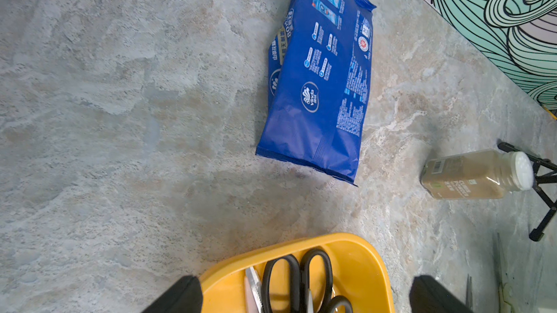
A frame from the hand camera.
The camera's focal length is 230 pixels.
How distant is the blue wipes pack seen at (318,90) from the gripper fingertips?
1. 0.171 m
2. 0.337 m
1
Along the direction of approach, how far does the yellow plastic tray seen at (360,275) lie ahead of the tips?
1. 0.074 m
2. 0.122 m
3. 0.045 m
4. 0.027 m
1
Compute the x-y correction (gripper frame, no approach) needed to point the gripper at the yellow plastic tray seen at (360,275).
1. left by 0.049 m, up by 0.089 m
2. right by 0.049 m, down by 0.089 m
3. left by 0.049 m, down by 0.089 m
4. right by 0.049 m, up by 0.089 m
2
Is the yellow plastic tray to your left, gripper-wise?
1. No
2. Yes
1
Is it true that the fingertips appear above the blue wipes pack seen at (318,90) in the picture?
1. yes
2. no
2
